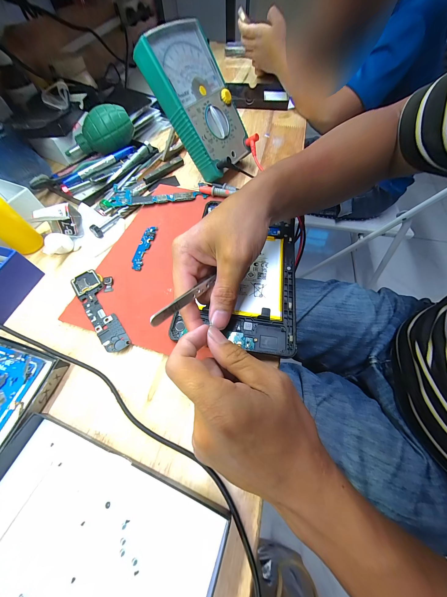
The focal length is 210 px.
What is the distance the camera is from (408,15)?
0.362 metres

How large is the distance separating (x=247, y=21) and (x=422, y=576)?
81.1 centimetres

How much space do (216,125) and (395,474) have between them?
20.12 inches

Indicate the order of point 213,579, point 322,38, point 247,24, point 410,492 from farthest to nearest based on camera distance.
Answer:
1. point 322,38
2. point 247,24
3. point 410,492
4. point 213,579

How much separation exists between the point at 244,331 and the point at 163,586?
0.181 meters

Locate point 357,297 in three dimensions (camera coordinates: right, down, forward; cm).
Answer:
(24.1, -0.1, 37.6)

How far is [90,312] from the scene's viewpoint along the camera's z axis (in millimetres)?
223

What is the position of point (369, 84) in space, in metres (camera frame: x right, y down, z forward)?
(0.283, -0.414, 0.404)

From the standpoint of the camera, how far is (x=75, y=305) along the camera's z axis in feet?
0.750

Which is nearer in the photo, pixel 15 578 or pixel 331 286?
pixel 15 578

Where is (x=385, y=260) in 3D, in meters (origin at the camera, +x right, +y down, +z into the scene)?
(0.621, -0.145, 0.802)

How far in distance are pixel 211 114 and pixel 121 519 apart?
451mm

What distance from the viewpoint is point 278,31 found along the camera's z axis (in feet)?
1.448

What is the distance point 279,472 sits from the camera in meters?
0.122

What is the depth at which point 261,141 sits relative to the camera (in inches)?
16.26

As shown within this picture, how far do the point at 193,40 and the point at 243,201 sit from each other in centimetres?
28.6

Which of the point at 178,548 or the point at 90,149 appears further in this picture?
the point at 90,149

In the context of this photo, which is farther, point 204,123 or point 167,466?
point 204,123

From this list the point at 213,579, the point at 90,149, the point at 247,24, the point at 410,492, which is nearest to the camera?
the point at 213,579

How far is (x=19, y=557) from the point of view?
0.141 meters

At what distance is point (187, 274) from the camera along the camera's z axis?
0.572ft

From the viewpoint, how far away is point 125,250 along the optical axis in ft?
0.890

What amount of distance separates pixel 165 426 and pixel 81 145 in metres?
0.453
